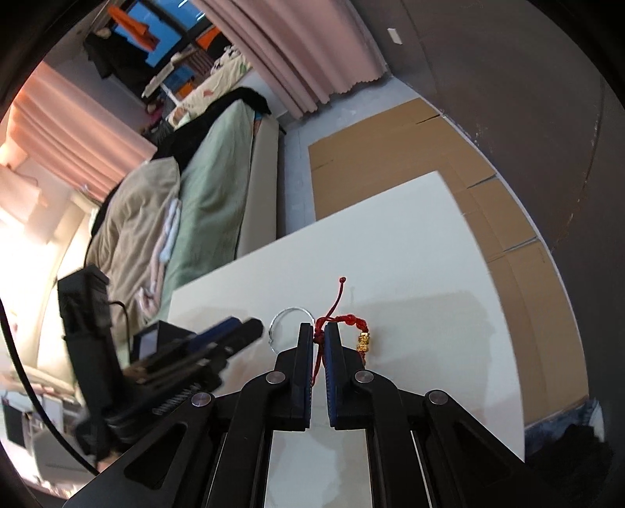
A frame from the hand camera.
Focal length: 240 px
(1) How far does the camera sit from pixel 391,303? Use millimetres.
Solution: 177 mm
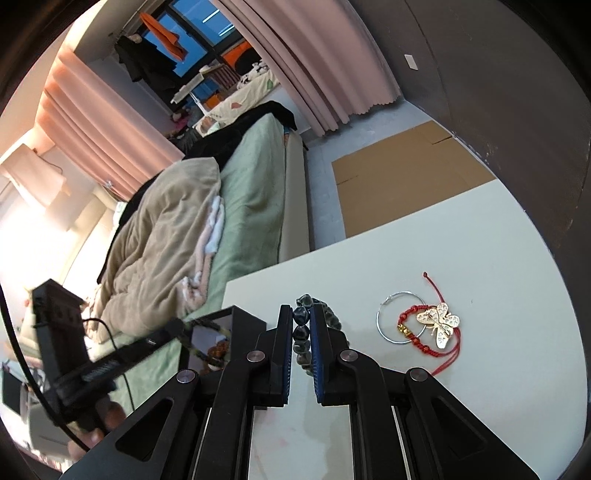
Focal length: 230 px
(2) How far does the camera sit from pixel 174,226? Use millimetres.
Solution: 539 mm
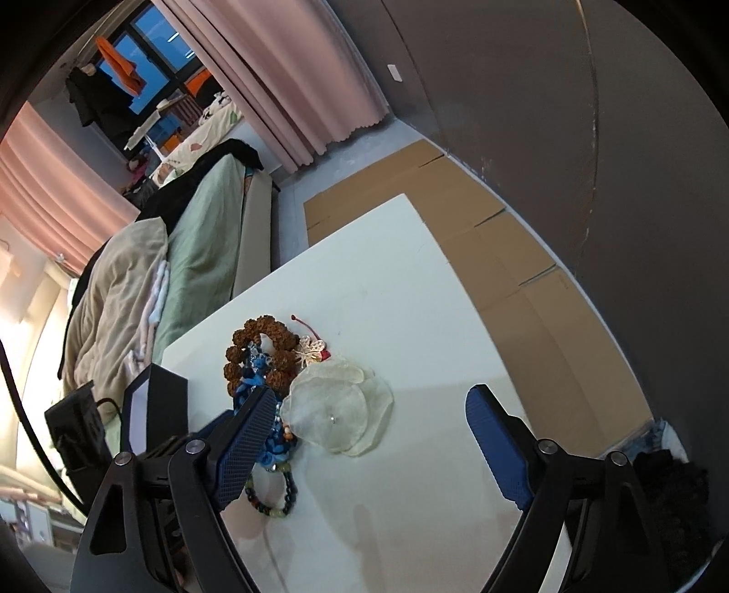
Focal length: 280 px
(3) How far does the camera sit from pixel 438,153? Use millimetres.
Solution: 1039 mm
